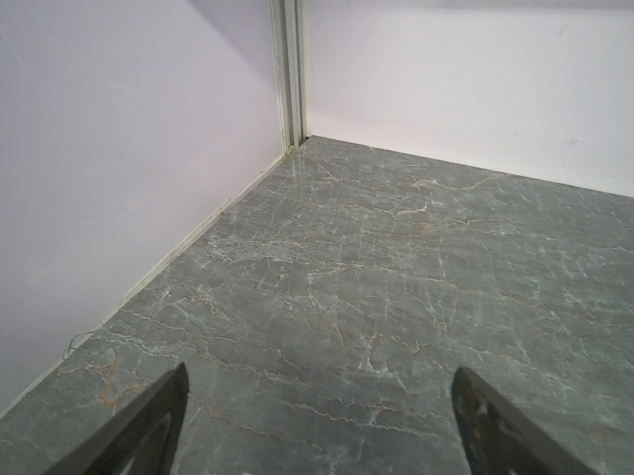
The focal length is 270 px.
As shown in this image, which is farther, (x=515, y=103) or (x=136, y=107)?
(x=515, y=103)

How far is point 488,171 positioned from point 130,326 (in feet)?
1.471

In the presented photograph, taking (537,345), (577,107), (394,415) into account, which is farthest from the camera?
(577,107)

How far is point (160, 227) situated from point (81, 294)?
3.34 inches

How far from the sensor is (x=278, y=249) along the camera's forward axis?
27.8 centimetres

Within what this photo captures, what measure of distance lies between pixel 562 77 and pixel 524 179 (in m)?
0.113

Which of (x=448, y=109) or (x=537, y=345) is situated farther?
(x=448, y=109)

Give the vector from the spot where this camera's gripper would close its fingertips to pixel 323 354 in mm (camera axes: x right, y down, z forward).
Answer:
(7, 32, 106)

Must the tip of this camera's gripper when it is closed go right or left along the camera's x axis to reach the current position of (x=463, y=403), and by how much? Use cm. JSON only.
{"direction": "right", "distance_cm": 5.1}

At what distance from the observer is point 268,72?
0.392 metres

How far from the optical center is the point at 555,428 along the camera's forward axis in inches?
6.59

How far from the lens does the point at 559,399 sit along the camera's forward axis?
17.8 cm

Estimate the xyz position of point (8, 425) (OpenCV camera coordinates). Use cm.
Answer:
(-20.1, 11.4, 17.3)

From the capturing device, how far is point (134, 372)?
0.638 ft

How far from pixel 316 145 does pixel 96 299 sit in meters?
0.346

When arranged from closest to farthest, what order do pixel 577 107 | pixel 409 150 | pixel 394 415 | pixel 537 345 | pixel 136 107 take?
pixel 394 415 → pixel 537 345 → pixel 136 107 → pixel 577 107 → pixel 409 150

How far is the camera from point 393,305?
0.229m

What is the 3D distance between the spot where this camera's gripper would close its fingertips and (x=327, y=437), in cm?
9.7

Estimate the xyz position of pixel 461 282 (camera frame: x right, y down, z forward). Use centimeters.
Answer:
(13.1, 3.8, 24.6)

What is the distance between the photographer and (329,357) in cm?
20.0

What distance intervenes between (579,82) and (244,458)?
48.0cm

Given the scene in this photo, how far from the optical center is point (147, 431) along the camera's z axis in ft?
0.244

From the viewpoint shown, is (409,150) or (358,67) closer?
(358,67)

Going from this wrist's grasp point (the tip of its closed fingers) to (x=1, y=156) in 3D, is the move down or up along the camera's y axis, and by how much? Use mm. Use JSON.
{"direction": "up", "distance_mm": 97}

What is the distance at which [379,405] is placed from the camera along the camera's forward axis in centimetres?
17.8

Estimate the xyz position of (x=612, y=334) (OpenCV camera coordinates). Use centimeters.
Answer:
(22.6, 7.0, 20.9)

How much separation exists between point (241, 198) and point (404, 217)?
8.04 inches
